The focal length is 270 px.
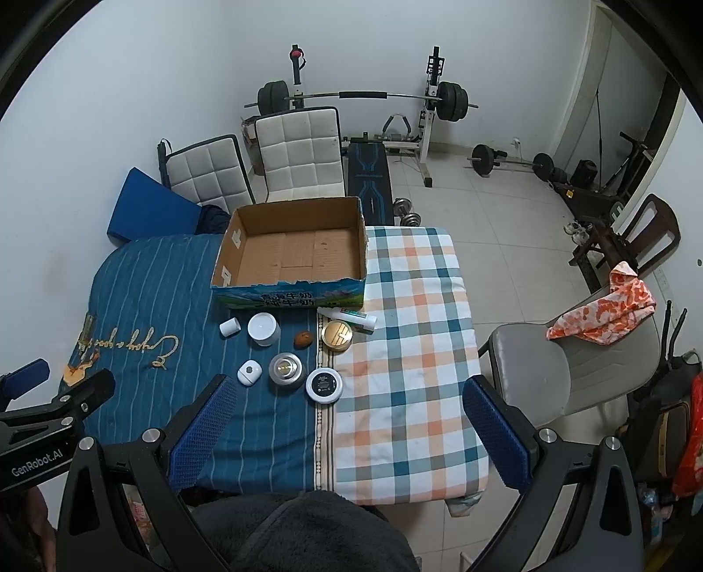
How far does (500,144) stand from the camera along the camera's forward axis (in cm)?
203.3

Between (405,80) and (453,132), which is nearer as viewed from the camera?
(405,80)

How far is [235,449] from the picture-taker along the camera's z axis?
0.455 metres

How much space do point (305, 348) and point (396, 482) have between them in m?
0.336

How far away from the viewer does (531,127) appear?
1.778 metres

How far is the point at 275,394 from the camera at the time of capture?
20.47 inches

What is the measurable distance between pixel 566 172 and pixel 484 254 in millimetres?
1916

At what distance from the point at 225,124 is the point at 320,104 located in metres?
0.788

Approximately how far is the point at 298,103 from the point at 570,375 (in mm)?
2275

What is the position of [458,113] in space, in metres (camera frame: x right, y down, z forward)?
(0.760, -1.294, 1.459)

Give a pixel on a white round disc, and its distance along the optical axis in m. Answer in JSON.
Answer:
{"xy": [324, 386], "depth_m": 0.509}

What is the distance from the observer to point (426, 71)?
1.354 metres

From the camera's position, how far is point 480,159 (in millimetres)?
1962

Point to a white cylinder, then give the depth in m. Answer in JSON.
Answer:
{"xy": [230, 327], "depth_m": 0.575}

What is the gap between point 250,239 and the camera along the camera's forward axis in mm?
724

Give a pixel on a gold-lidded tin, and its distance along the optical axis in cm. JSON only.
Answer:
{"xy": [337, 335], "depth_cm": 55.6}

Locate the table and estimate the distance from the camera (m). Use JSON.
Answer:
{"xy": [408, 352], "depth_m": 0.559}

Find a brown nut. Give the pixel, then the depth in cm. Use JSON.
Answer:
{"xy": [303, 339], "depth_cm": 56.2}

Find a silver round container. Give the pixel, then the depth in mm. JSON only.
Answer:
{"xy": [285, 370], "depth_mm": 501}

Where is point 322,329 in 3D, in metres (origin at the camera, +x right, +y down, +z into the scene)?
(-0.059, 0.068, 0.592)

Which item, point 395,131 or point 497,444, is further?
point 395,131

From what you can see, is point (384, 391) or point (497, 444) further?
point (384, 391)

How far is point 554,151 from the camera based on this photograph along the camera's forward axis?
74.93 inches
